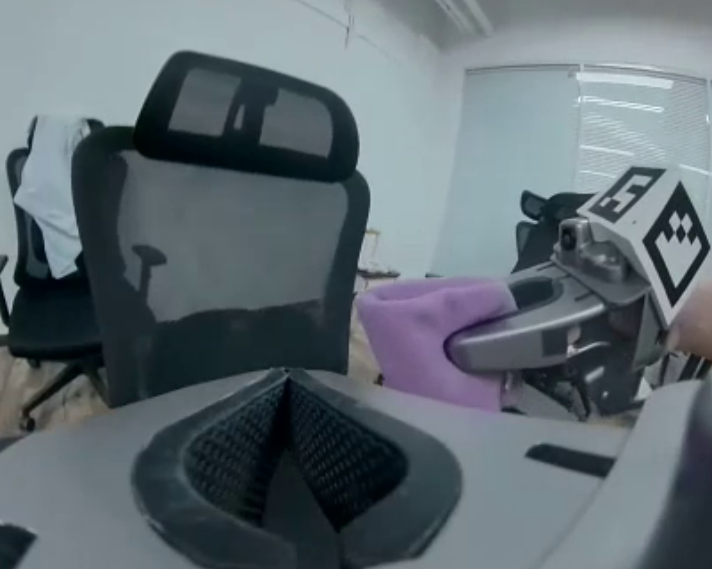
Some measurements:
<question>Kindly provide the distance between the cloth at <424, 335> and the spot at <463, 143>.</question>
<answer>Close to 108.3 inches.</answer>
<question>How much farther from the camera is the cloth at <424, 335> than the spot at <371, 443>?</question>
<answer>About 4.3 inches.</answer>
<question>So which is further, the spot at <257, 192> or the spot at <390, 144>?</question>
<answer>The more distant is the spot at <390, 144>.</answer>
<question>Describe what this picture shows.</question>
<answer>A wrist-view of an office with black mesh chairs, where a second gripper with black-and-white markers on it holds a purple cloth on the right.</answer>
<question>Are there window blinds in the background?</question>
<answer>Yes, there are.</answer>
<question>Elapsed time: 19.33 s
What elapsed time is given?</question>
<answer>19.33 s</answer>
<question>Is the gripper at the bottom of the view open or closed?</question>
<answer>Its fingers meet at the tip with nothing between them, so it looks closed.</answer>
